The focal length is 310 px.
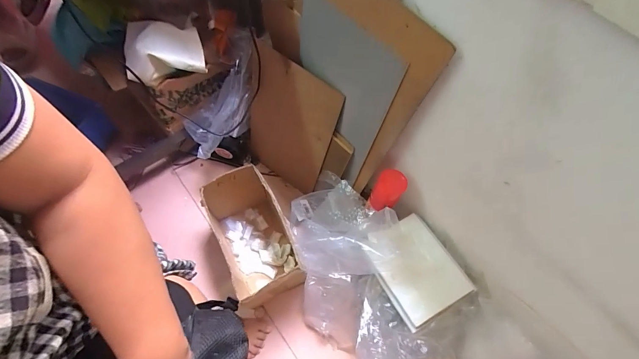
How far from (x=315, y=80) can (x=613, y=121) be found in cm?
51.2

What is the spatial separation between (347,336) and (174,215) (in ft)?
2.136

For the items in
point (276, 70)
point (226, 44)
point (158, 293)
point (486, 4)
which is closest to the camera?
point (158, 293)

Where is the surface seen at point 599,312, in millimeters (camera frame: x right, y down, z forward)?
(458, 217, 509)

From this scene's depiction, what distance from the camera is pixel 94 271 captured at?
0.267 m

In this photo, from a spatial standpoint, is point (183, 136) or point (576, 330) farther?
point (183, 136)

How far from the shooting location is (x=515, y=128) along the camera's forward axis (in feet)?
1.522

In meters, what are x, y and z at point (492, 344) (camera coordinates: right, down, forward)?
(0.345, 0.330, 0.621)

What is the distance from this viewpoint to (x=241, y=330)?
0.443 m

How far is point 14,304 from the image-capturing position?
0.204 metres

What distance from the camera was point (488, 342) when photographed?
62.7 centimetres

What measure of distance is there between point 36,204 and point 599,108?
595 millimetres

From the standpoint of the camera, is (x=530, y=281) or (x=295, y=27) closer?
(x=530, y=281)

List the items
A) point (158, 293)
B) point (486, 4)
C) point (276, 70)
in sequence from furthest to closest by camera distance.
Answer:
point (276, 70)
point (486, 4)
point (158, 293)

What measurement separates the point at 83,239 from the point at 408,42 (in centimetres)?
48.6

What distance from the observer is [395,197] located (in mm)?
710

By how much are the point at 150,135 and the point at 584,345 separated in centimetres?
129.4

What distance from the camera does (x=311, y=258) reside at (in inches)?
29.24

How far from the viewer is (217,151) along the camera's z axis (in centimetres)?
103.3

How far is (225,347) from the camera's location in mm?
417

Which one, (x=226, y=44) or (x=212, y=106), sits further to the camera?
(x=212, y=106)

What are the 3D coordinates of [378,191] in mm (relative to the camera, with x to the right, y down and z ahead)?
(138, 28, 732)

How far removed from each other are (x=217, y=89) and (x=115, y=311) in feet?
2.642
